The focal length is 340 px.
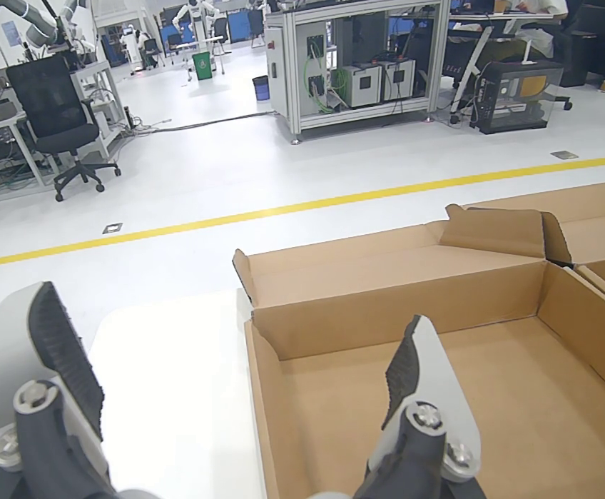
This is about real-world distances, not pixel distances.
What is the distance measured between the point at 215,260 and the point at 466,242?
139.8 cm

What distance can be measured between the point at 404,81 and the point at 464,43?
0.572 m

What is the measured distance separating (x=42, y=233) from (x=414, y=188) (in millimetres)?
2519

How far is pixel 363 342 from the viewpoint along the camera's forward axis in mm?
378

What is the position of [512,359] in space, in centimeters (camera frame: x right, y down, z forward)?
(20.7, 10.9, 36.2)

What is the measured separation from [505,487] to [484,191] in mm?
2168

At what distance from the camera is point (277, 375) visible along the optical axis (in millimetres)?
325

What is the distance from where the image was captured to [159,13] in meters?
5.932

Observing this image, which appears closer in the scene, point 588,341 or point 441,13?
point 588,341

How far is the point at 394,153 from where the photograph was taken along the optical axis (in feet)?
8.990

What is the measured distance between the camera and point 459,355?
1.207ft

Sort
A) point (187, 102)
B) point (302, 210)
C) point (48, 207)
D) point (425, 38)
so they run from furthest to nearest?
point (187, 102), point (425, 38), point (48, 207), point (302, 210)

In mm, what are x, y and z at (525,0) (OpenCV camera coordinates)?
(1639, -1834, 2927)

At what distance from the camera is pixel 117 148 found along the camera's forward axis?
348.3 centimetres

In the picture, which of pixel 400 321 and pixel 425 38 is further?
pixel 425 38

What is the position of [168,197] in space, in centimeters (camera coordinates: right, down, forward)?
(-97.1, -39.4, 244.1)

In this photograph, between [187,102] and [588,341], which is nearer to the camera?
[588,341]

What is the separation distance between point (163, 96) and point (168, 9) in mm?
2094

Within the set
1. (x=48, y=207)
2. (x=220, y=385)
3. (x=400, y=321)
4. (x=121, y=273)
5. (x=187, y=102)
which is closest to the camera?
(x=220, y=385)

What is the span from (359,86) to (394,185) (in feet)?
3.789

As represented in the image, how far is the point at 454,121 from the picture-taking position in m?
3.169

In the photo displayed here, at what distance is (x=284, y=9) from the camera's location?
2722mm

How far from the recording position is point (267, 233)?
6.377 ft
